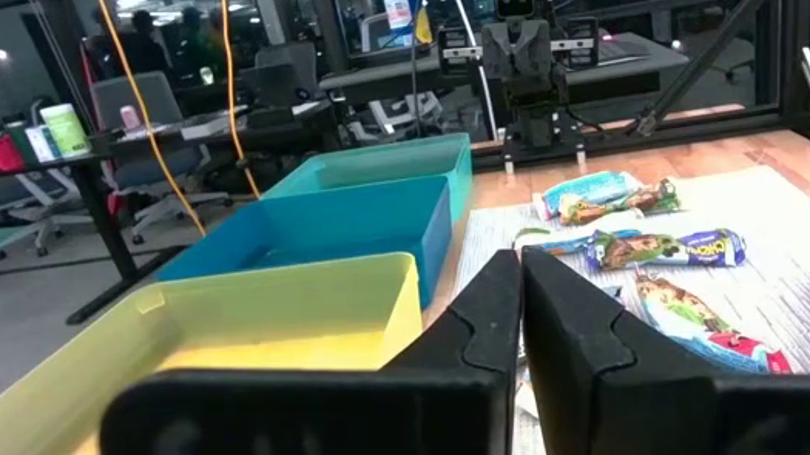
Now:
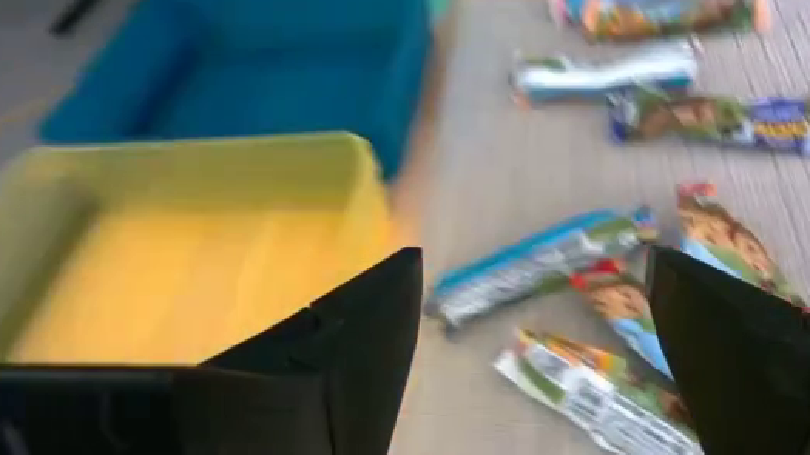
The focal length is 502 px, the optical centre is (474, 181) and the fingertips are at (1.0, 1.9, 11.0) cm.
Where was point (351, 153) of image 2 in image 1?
[401, 268]
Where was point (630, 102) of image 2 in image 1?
[597, 243]
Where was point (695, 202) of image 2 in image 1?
[648, 278]
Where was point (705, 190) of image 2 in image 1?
[656, 274]
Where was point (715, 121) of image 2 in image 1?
[658, 246]
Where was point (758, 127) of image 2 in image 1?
[689, 248]
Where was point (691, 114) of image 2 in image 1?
[641, 243]
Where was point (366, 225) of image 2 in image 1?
[407, 326]
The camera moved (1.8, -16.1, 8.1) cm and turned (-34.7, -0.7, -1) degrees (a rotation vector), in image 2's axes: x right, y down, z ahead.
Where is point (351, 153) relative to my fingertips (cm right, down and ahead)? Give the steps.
In image 1: (401, 268)
Lens distortion: small
Corrected for the turn = (401, 268) rotated by (34.7, 0.7, 1) degrees = (403, -53)
Shift in y = -53 - 153 = -206 px
Pixels from centre = -53 - 181 = -234 px
Depth = (focal length × move down - pixels from centre × move ahead) / shift = (502 × (-16.1) - (-234) × 8.1) / (-206) = (-8082.2 - (-1895.4)) / (-206) = -6186.8 / (-206) = 30.0 cm
Right of the camera = (x - centre x) × depth / focal length = (351 - 474) × 30.0 / 502 = -7.4 cm
Down from the camera = (y - centre y) × depth / focal length = (153 - 181) × 30.0 / 502 = -1.7 cm
Offset = (right, down, depth) - fingertips = (-7.4, -1.7, 30.0) - (1.0, 1.9, 11.0) = (-8.4, -3.6, 19.0) cm
Between the fingers? no
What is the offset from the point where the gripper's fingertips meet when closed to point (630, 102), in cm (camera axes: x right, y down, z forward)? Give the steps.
In image 1: (597, 243)
Lens distortion: small
Corrected for the turn = (597, 243) rotated by (34.7, 0.7, 1) degrees = (621, -80)
Shift in y = -80 - 102 = -182 px
Pixels from centre = -80 - 181 = -261 px
Depth = (focal length × move down - pixels from centre × move ahead) / shift = (502 × (-16.1) - (-261) × 8.1) / (-182) = (-8082.2 - (-2114.1)) / (-182) = -5968.1 / (-182) = 32.8 cm
Right of the camera = (x - centre x) × depth / focal length = (630 - 474) × 32.8 / 502 = 10.2 cm
Down from the camera = (y - centre y) × depth / focal length = (102 - 181) × 32.8 / 502 = -5.2 cm
Offset = (right, down, depth) - fingertips = (10.2, -5.2, 32.8) - (1.0, 1.9, 11.0) = (9.2, -7.1, 21.8) cm
Between the fingers? no
